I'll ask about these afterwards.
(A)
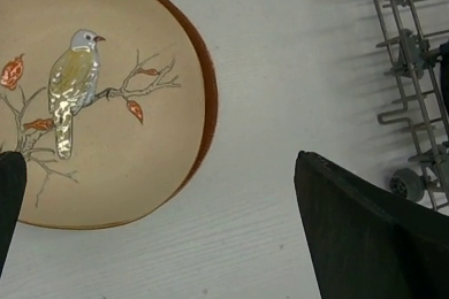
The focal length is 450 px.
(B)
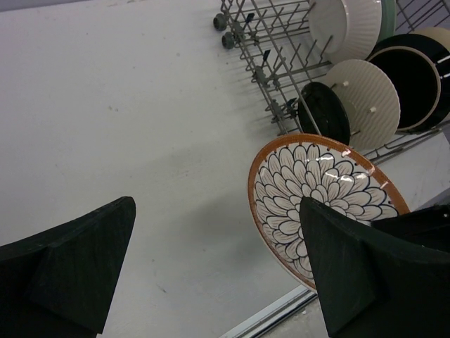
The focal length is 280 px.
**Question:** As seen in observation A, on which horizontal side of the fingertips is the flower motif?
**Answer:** left

